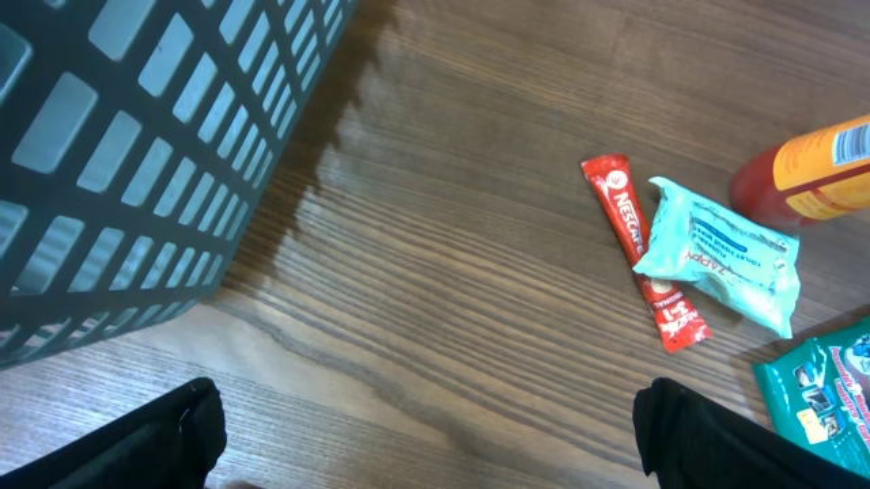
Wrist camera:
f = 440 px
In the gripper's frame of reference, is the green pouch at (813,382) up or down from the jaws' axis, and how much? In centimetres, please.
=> 15.3 centimetres down
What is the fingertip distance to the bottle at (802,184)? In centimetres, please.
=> 31.3 centimetres
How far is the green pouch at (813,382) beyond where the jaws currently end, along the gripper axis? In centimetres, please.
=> 16.8 centimetres
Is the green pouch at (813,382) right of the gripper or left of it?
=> Right
